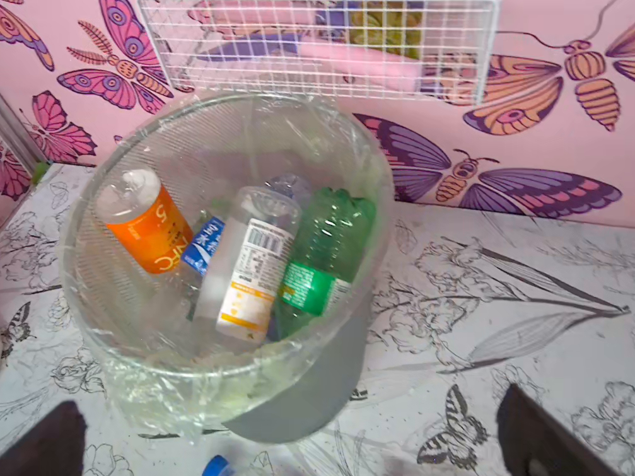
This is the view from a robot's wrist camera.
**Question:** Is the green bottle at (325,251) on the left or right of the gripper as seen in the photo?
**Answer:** Right

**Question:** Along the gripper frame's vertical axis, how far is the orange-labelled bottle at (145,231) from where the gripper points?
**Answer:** 10.7 centimeters down

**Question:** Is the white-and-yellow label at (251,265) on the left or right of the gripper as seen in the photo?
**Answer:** Left

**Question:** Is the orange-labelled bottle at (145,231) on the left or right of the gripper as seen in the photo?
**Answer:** Left

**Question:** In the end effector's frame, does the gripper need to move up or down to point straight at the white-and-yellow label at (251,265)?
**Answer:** Down

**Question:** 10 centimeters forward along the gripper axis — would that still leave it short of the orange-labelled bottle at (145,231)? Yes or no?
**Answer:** Yes

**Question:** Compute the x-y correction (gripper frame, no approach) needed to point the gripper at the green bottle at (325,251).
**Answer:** 2.5 centimeters right, 11.1 centimeters down

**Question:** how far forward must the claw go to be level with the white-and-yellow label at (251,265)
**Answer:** 20.3 centimeters

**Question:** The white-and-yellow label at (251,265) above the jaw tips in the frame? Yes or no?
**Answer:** Yes

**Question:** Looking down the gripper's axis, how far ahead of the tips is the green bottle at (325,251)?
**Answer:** 22.2 centimeters

